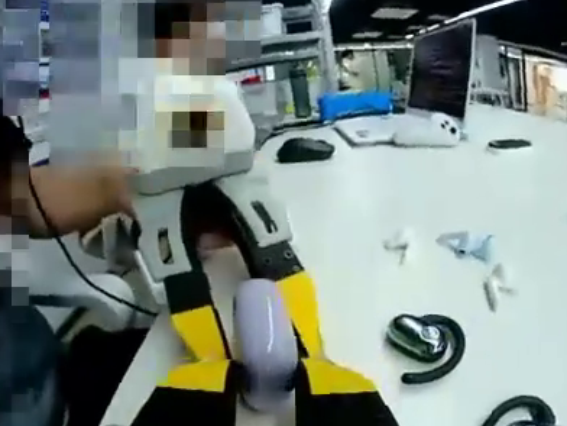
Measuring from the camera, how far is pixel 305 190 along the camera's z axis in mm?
374

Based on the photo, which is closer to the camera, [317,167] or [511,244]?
[511,244]

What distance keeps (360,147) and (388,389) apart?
1.651 feet

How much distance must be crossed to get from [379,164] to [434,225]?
210 mm

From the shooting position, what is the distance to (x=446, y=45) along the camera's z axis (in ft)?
1.870

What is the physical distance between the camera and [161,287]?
5.71 inches

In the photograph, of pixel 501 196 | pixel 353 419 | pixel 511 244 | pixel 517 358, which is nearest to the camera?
pixel 353 419

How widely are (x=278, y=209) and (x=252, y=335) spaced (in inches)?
3.64

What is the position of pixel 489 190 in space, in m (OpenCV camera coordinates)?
(0.240, -0.026, 0.297)

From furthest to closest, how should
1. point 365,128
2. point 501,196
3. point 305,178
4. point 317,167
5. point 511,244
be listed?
point 365,128 → point 317,167 → point 305,178 → point 501,196 → point 511,244

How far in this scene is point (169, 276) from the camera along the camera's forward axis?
147 millimetres

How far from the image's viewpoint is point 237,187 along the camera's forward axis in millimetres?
190

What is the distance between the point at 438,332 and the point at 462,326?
1.01 inches

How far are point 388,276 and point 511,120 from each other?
0.960 m

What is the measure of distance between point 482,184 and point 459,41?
16.30 inches

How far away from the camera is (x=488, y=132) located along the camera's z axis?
0.604 meters

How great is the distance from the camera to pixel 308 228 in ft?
0.914

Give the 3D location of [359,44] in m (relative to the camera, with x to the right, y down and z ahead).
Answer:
(1.551, -3.391, 5.364)

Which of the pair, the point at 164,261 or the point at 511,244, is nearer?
the point at 164,261

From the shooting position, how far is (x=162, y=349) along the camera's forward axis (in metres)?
0.156

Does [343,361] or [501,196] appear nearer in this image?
[343,361]

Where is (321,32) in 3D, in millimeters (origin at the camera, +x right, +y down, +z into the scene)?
(266, -1208, 1789)

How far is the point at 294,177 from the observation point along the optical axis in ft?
1.416
